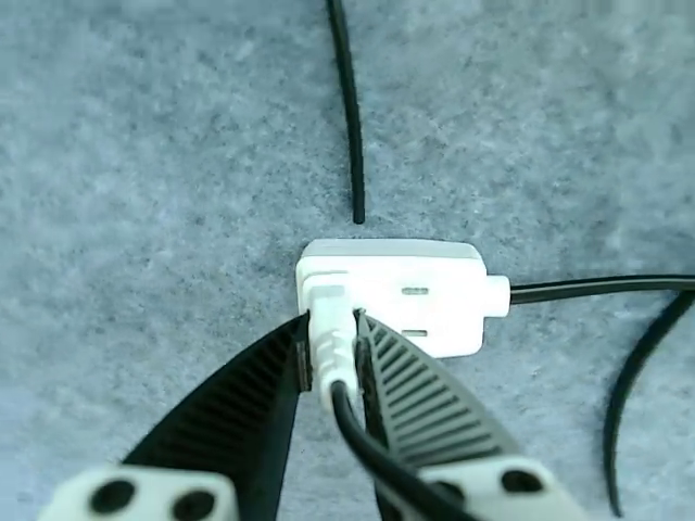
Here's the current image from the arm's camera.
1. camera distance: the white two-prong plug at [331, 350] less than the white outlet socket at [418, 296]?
yes
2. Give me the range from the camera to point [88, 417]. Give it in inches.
around 8.1 in
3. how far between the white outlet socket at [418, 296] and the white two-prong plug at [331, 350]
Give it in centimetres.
around 4.8 cm
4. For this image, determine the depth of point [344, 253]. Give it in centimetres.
around 15.2 cm
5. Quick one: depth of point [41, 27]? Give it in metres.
around 0.139 m
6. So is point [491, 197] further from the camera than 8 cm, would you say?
yes
